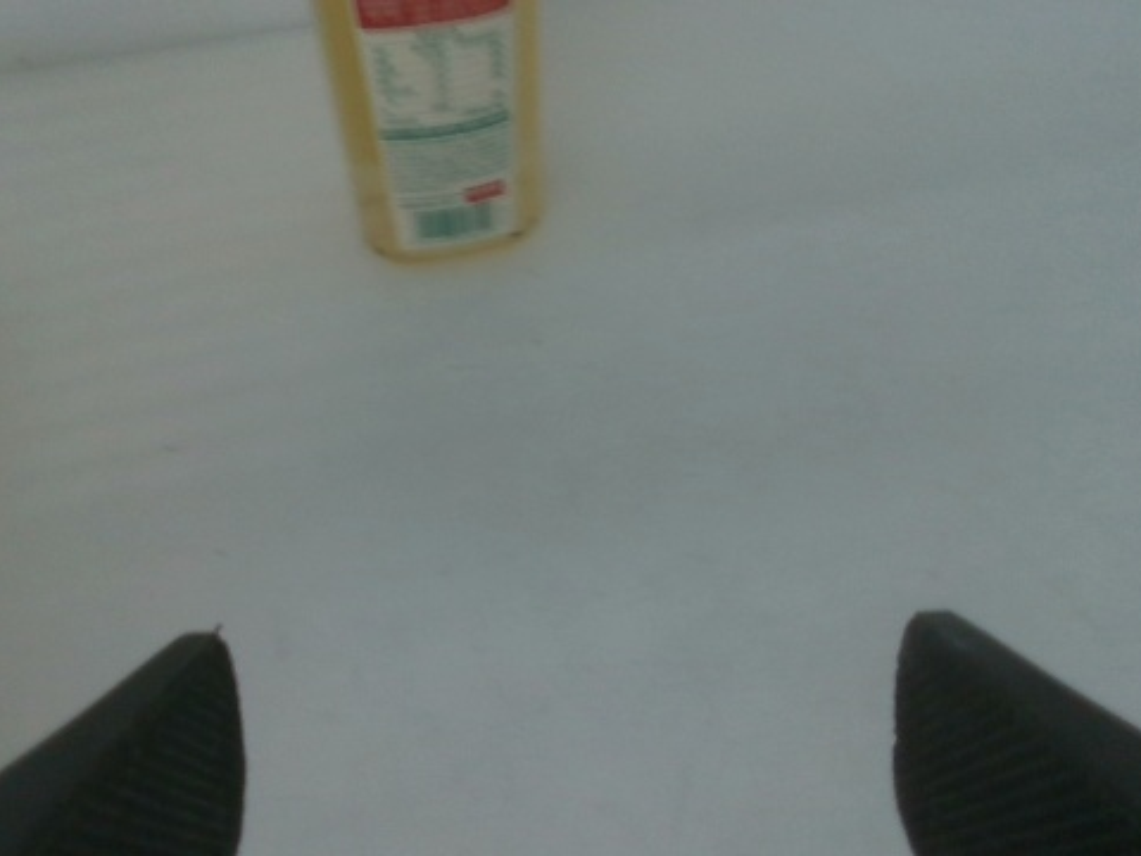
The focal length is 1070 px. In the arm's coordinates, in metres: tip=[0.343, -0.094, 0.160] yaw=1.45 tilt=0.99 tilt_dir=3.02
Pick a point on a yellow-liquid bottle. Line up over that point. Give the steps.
Yellow-liquid bottle: at (431, 58)
Where the gripper would land: below the image
Error right in the image ~ -0.027 m
Error up in the image ~ 0.191 m
Image right, in the arm's axes = (cos(yaw), sin(yaw)) = (cos(1.45), sin(1.45)) = (0.121, 0.993)
Image up, in the arm's axes = (-sin(yaw), cos(yaw)) = (-0.993, 0.121)
Move = error right * image right + error up * image up = -0.027 * (0.121, 0.993) + 0.191 * (-0.993, 0.121) = (-0.193, -0.004) m
Goal = tip + move = (0.343, -0.094) + (-0.193, -0.004) = (0.150, -0.098) m
Length of the move = sqrt((-0.193)**2 + (-0.004)**2) = 0.193 m
Lined up before moving (within 0.02 m)? 0.193 >= 0.02, so no
